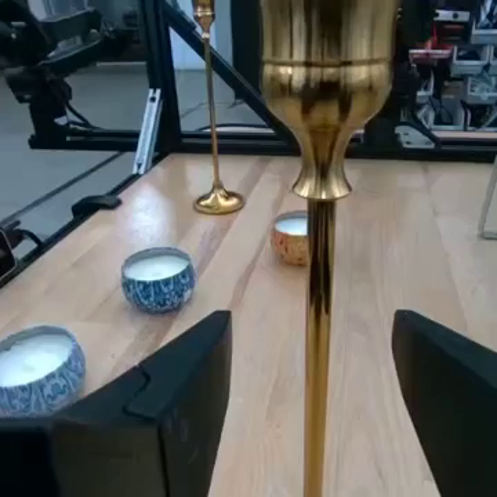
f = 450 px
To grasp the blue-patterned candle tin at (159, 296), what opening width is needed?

Roughly 60 mm.

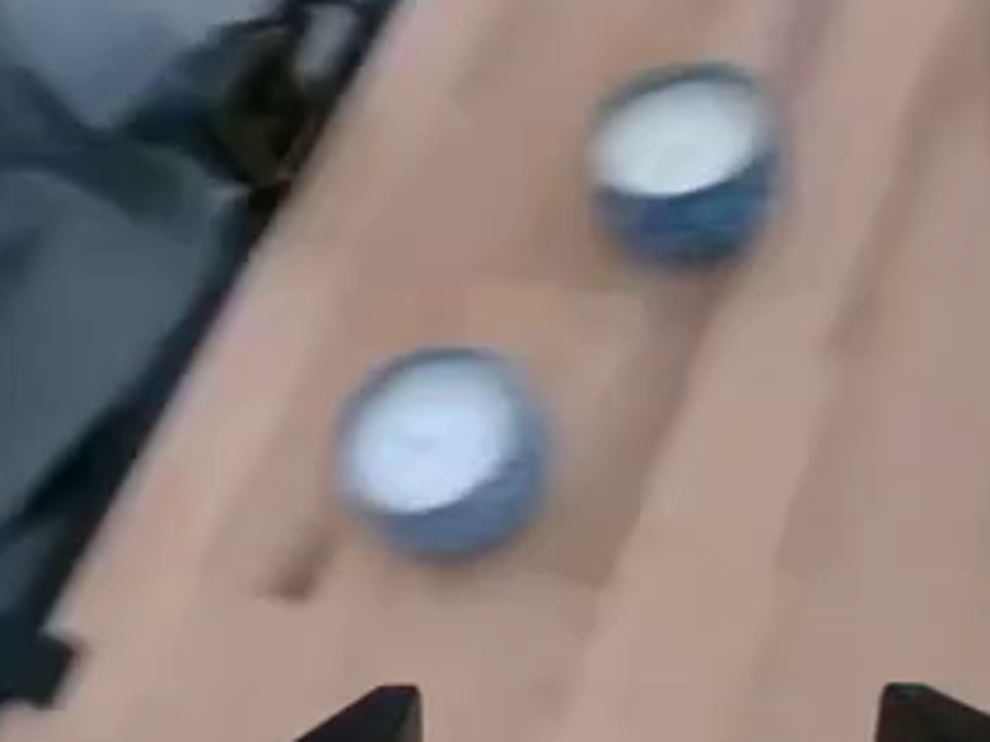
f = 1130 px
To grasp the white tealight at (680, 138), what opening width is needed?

Roughly 56 mm.

